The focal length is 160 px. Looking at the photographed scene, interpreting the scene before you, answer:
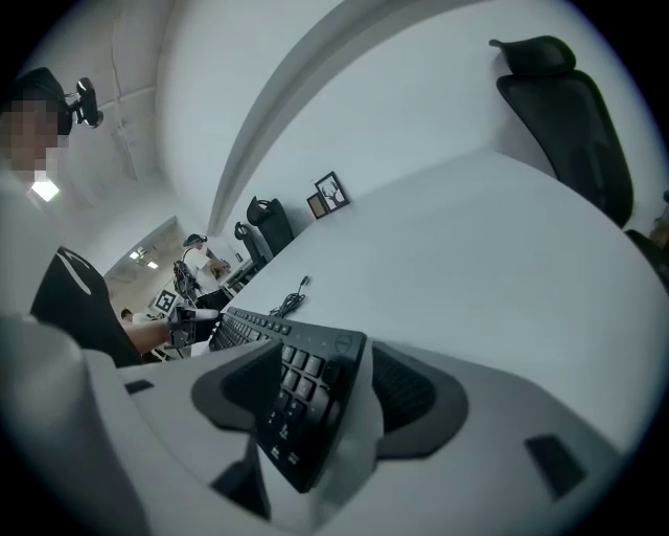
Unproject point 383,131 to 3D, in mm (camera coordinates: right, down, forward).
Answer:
(227, -591, 535)

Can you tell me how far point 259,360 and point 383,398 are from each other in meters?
0.071

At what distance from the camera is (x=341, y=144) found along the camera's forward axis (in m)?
0.661

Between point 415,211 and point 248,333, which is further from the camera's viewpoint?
point 415,211

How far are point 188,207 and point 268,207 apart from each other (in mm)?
1991

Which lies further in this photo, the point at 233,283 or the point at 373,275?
the point at 233,283

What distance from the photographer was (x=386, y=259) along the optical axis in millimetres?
227

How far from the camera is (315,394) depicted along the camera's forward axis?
9.5cm

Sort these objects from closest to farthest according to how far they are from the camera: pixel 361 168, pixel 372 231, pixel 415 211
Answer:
1. pixel 415 211
2. pixel 372 231
3. pixel 361 168

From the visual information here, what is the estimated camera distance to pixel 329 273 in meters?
0.298

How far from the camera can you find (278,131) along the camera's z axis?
0.733m

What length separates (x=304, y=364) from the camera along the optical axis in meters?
0.121

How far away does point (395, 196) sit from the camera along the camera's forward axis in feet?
1.463

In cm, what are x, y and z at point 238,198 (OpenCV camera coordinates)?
(-89.6, -69.4, 135.6)

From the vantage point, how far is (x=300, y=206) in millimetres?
1074

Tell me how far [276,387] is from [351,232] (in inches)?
15.04

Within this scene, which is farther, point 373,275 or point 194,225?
point 194,225

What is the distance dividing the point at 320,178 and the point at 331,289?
819 mm

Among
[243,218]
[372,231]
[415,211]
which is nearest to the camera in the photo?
[415,211]

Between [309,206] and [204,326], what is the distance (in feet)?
2.945

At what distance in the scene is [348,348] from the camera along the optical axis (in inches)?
4.37

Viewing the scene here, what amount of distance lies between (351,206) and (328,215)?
0.802ft

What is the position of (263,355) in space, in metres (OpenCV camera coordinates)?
(-0.034, 0.044, 0.072)
